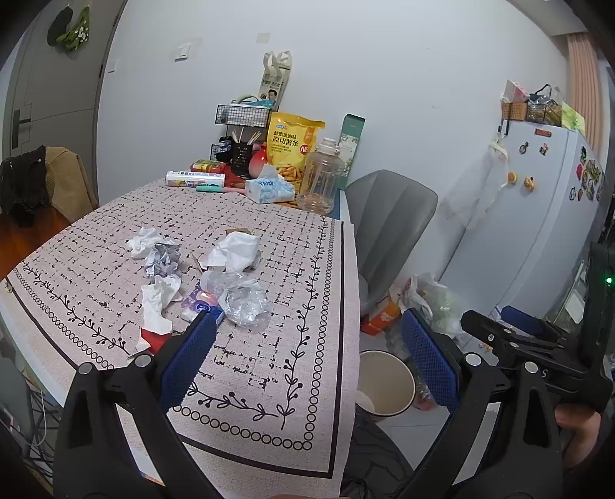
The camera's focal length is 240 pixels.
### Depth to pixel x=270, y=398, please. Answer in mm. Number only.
219

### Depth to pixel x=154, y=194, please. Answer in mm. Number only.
587

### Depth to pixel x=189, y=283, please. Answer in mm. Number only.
342

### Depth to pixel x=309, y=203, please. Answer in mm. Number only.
712

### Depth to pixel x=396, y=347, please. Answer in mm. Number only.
1135

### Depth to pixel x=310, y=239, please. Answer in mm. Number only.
565

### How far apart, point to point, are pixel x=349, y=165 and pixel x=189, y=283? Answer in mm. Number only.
877

